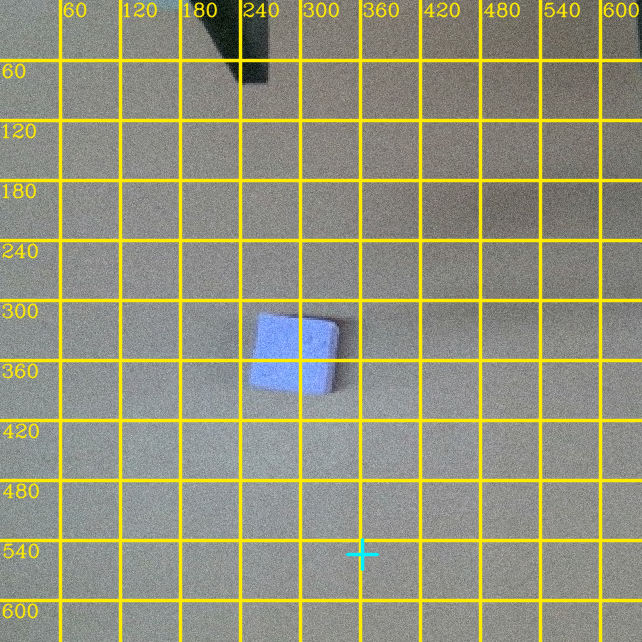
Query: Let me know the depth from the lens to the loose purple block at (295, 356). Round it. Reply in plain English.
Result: From the viewpoint of this photo, the loose purple block at (295, 356) is 0.50 m away.
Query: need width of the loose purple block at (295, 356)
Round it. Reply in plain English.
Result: The real-world width of the loose purple block at (295, 356) is close to 0.07 m.
